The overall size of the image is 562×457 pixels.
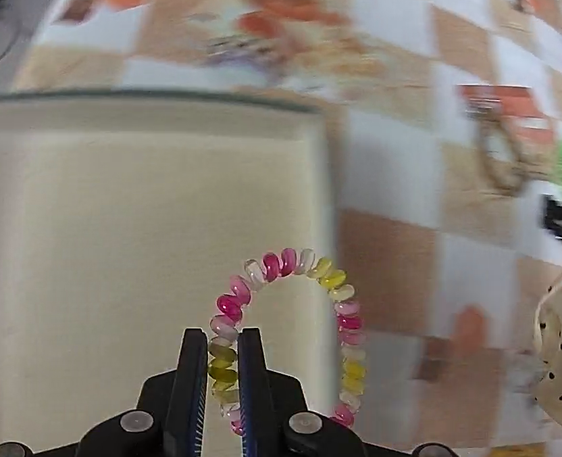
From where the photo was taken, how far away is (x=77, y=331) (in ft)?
0.572

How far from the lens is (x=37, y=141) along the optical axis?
190mm

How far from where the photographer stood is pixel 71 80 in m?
0.205

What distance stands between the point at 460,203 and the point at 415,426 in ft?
0.448

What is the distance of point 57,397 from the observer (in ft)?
0.537

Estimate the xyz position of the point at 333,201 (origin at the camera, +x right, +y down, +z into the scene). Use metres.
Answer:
(0.028, -0.015, 0.224)

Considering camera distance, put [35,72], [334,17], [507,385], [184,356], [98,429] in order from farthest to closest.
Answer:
[334,17]
[507,385]
[35,72]
[184,356]
[98,429]

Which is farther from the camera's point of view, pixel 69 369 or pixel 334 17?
pixel 334 17

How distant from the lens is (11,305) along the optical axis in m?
0.169

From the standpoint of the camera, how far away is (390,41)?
0.868ft

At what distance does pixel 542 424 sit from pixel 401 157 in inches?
8.37

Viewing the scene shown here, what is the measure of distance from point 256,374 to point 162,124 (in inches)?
5.79

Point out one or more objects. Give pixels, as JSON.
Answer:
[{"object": "spiral hair tie", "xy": [290, 307]}]

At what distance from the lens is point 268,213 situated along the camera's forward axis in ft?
0.693

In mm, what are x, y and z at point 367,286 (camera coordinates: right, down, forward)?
(47, 31, 220)

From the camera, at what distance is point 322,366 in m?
0.201

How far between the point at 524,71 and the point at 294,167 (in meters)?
0.243

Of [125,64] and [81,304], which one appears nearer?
[81,304]
